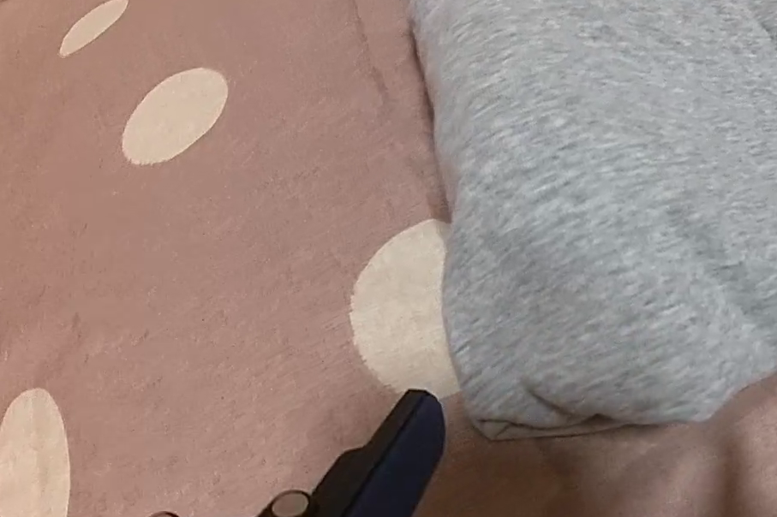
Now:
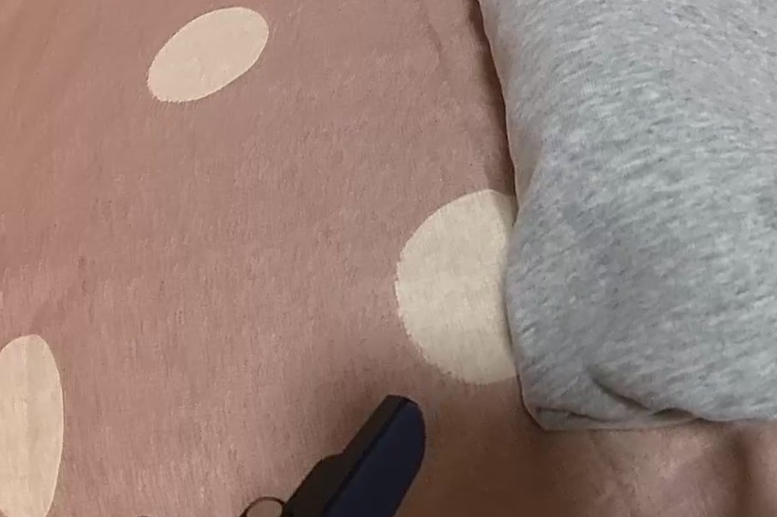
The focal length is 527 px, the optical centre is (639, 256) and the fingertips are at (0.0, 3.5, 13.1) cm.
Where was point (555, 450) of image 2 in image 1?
[502, 458]
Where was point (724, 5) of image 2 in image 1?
[643, 20]
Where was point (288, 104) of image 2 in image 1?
[248, 157]
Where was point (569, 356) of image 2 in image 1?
[503, 370]
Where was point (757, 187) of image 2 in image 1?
[665, 200]
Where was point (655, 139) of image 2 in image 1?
[561, 164]
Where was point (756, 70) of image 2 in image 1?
[680, 79]
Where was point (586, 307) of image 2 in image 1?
[512, 324]
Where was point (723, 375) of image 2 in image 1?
[638, 381]
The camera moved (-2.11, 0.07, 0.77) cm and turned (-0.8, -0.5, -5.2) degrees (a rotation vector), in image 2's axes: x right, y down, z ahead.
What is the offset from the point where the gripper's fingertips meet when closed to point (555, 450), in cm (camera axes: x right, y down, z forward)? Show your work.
Same point in image 1: (502, 458)
Lens distortion: too large to triangulate
Depth by eye ≈ 14.0 cm
Right of the camera ≈ -2.4 cm
Down from the camera ≈ 5.5 cm
From the fingertips = (right, down, depth) − fingertips = (-2.4, 5.5, 14.0) − (0.0, 3.5, 13.1) = (-2.4, 2.0, 0.9) cm
Between the fingers? no
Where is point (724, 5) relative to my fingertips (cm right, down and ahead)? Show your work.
Same point in image 1: (643, 20)
Lens distortion: too large to triangulate
Depth by eye ≈ 18.0 cm
Right of the camera ≈ 3.2 cm
Down from the camera ≈ -9.4 cm
From the fingertips = (right, down, depth) − fingertips = (3.2, -9.4, 18.0) − (0.0, 3.5, 13.1) = (3.2, -12.9, 4.9) cm
Between the fingers? no
